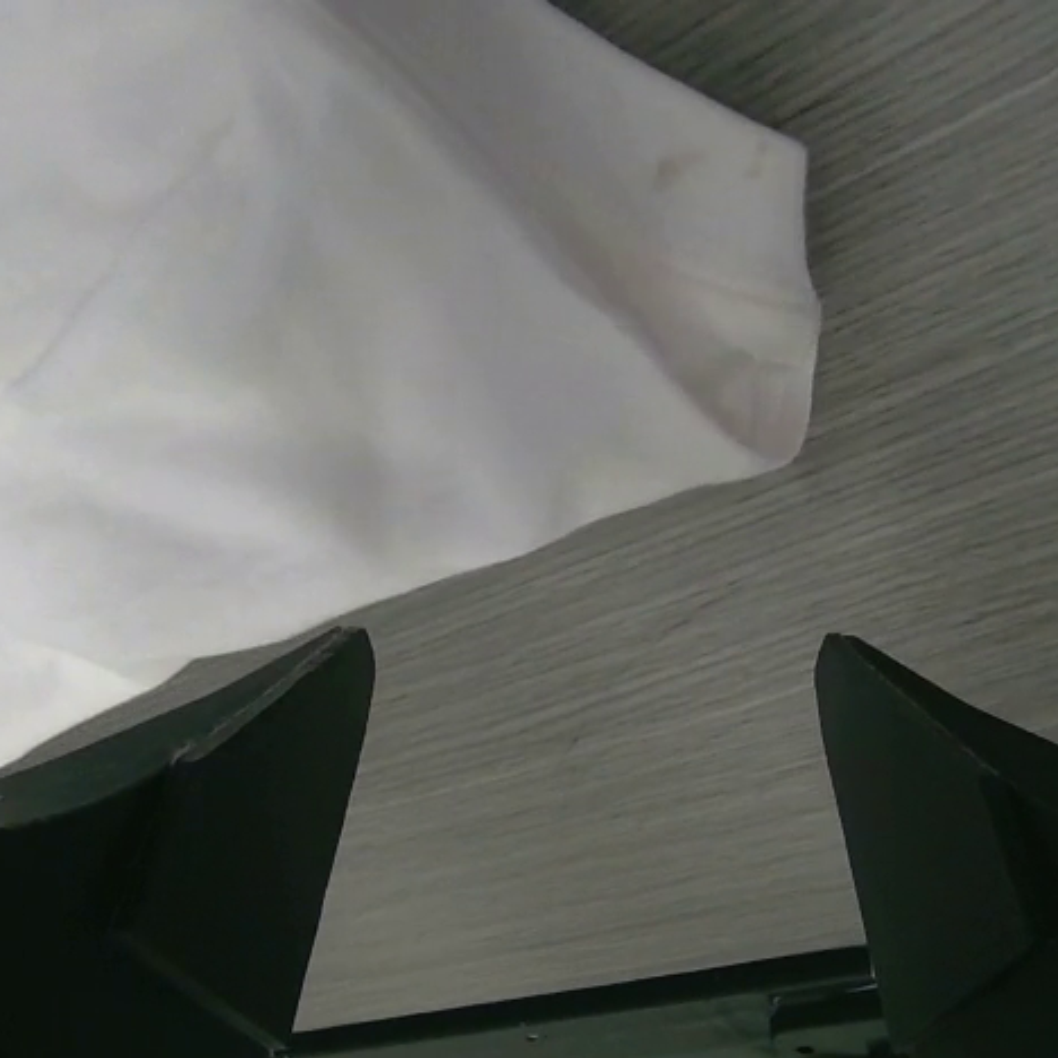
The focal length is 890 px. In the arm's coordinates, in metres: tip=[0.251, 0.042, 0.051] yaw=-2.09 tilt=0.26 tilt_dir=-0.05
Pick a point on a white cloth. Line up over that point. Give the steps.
White cloth: pixel (292, 310)
Going straight down, the gripper lands at: (613, 523)
Gap right in the image ≈ -0.058 m
Gap up in the image ≈ 0.042 m
Image right, in the arm's axes = (cos(yaw), sin(yaw)) = (cos(-2.09), sin(-2.09)) = (-0.496, -0.868)
Image up, in the arm's axes = (-sin(yaw), cos(yaw)) = (0.868, -0.496)
Move = gap right * image right + gap up * image up = -0.058 * (-0.496, -0.868) + 0.042 * (0.868, -0.496) = (0.065, 0.030) m
Goal = tip + move = (0.251, 0.042) + (0.065, 0.030) = (0.316, 0.072) m
Length of the move = sqrt(0.065^2 + 0.030^2) = 0.072 m
Lined up before moving (within 0.02 m)? 0.072 >= 0.02, so no
